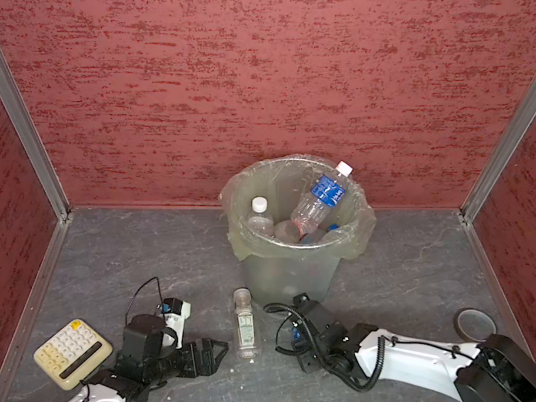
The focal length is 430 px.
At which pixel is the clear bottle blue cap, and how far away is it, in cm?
(310, 240), 94.4 cm
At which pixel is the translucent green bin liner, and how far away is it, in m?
(276, 208), 1.030 m
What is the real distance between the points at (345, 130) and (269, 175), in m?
0.257
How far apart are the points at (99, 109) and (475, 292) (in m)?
1.023
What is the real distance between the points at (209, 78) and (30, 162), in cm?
53.1
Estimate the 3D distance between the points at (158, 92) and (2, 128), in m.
0.371
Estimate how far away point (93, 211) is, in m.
1.245
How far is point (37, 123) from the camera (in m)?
1.063
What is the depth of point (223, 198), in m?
0.869
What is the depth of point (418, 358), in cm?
56.3
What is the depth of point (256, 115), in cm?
102.1
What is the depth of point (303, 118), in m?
1.031
